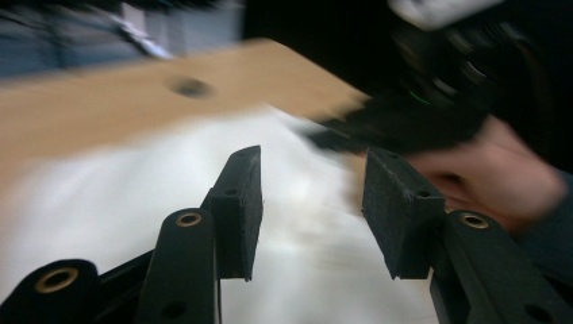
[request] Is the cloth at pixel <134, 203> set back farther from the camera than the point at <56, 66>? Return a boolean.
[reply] false
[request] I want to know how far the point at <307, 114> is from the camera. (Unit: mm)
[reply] 415 mm
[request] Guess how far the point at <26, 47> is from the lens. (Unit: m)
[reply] 1.443 m
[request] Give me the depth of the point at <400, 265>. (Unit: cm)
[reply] 8.0 cm
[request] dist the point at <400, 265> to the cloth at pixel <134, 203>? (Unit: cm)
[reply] 23.7 cm
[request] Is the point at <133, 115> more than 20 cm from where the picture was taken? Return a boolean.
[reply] true
